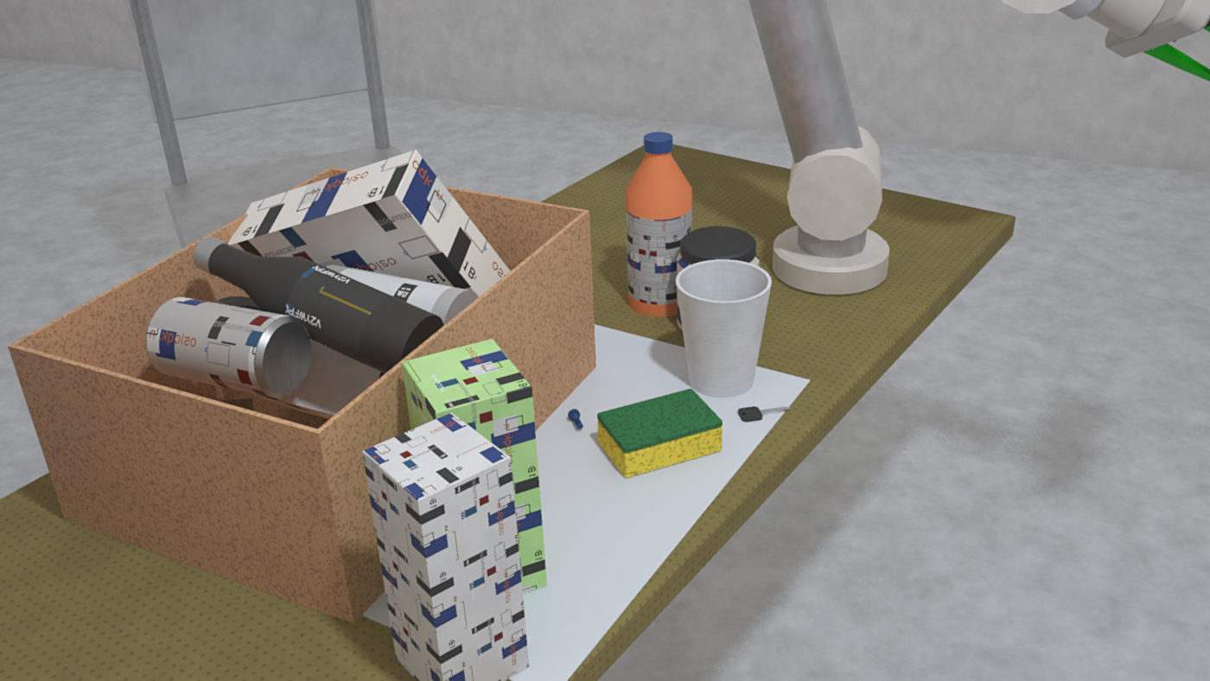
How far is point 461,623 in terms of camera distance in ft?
2.509

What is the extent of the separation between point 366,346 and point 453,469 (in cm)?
23.6

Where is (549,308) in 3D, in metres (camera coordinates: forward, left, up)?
(1.058, 0.050, 0.028)

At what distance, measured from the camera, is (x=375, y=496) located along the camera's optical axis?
2.481 feet

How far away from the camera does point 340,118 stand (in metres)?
3.844

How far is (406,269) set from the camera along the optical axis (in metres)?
1.060

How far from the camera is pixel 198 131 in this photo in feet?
12.401

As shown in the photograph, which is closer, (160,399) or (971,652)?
(160,399)

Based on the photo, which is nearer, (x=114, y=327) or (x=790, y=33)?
(x=114, y=327)

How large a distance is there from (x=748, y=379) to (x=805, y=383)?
0.062 meters

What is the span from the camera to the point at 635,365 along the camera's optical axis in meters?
1.177

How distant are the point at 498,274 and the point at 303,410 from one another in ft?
0.717

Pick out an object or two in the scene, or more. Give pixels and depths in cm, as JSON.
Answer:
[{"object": "cup", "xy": [722, 325], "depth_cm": 107.0}, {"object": "bottle", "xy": [324, 303], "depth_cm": 94.2}]

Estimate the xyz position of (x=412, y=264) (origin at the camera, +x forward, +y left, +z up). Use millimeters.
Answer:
(1053, 172, 69)

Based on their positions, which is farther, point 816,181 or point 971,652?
point 971,652

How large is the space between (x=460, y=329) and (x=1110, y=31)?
2.440 ft

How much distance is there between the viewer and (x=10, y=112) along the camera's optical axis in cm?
401.5

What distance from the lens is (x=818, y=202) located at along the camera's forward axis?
125.1cm
